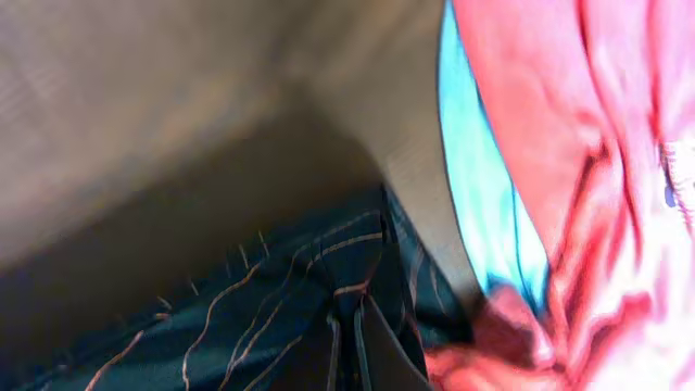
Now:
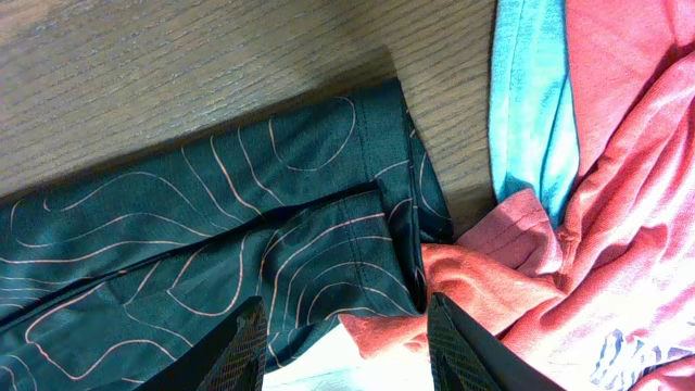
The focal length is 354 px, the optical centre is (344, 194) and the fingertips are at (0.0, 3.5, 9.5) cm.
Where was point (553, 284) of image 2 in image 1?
[554, 374]
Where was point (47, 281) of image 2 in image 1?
out of view
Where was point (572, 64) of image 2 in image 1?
[515, 178]
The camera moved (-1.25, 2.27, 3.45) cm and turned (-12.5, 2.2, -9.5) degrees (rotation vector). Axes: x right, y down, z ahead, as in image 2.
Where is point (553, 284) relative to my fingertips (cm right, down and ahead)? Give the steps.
Match in image 1: (554, 374)
Lens distortion: small
Without the rotation = (554, 374) rotated by (12.5, -2.2, 9.5) degrees = (496, 310)
Shift in x = 496 - 553 = -57 px
Pixels from centre = 496 - 344 = 152 px
Depth = (focal length · move right - pixels from centre · move ahead) / shift = (354 · (-1.25) - 152 · 3.45) / (-57) = (-442.5 - 524.4) / (-57) = -966.9 / (-57) = 17.0 cm
Right of the camera = (x - centre x) · depth / focal length = (553 - 344) · 17.0 / 354 = 10.0 cm
Down from the camera = (y - centre y) · depth / focal length = (284 - 194) · 17.0 / 354 = 4.3 cm
From the fingertips = (right, down, depth) - fingertips = (10.0, 4.3, 17.0) - (0.0, 3.5, 9.5) = (10.0, 0.8, 7.5) cm
Between the fingers? no
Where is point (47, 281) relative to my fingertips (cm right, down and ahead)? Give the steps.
Match in image 1: out of view, so can't triangulate
Estimated depth ≈ 18.1 cm
Right of the camera ≈ -15.4 cm
Down from the camera ≈ 4.6 cm
From the fingertips = (right, down, depth) - fingertips = (-15.4, 4.6, 18.1) - (0.0, 3.5, 9.5) = (-15.4, 1.1, 8.6) cm
Between the fingers? no
